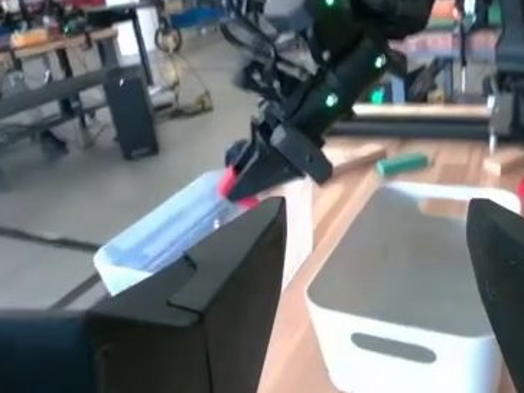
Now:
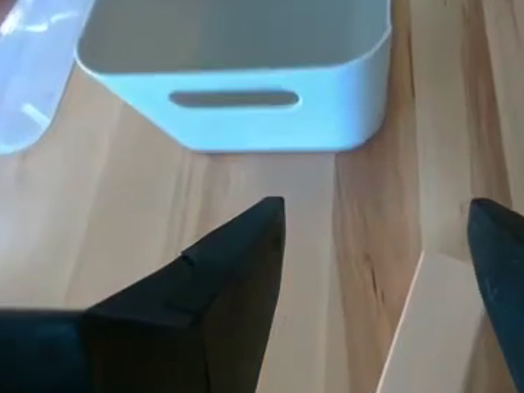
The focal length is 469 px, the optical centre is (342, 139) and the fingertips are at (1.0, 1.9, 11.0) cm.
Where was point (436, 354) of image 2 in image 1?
out of view
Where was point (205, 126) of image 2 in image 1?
[363, 368]
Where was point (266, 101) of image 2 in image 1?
[413, 355]
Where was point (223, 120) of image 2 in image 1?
[376, 365]
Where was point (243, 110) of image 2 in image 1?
[394, 359]
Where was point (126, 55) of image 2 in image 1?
[334, 299]
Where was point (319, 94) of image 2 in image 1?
[451, 358]
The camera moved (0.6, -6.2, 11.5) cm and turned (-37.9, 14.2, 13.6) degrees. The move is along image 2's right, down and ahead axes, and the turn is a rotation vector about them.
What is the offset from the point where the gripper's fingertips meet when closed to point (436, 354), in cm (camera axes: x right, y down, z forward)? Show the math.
Same point in image 1: out of view, so can't triangulate
Estimated depth ≈ 20.3 cm
Right of the camera = (x − centre x) × depth / focal length = (436 − 342) × 20.3 / 469 = 4.1 cm
Down from the camera = (y − centre y) × depth / focal length = (354 − 139) × 20.3 / 469 = 9.3 cm
From the fingertips = (right, down, depth) − fingertips = (4.1, 9.3, 20.3) − (1.0, 1.9, 11.0) = (3.1, 7.4, 9.3) cm
Between the fingers? no
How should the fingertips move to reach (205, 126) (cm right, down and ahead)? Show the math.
Same point in image 1: (363, 368)
Lens distortion: small
With the camera's turn undone = (363, 368) rotated by (37.9, -14.2, -13.6) degrees = (259, 46)
Shift in y = 46 − 126 = -80 px
Pixels from centre = 46 − 139 = -93 px
Depth = (focal length × move down − pixels from centre × move ahead) / shift = (469 × (-6.2) − (-93) × 11.5) / (-80) = (-2907.8 − (-1069.5)) / (-80) = -1838.3 / (-80) = 23.0 cm
Right of the camera = (x − centre x) × depth / focal length = (205 − 342) × 23.0 / 469 = -6.7 cm
Down from the camera = (y − centre y) × depth / focal length = (126 − 139) × 23.0 / 469 = -0.6 cm
From the fingertips = (right, down, depth) − fingertips = (-6.7, -0.6, 23.0) − (1.0, 1.9, 11.0) = (-7.7, -2.5, 12.0) cm
Between the fingers? no
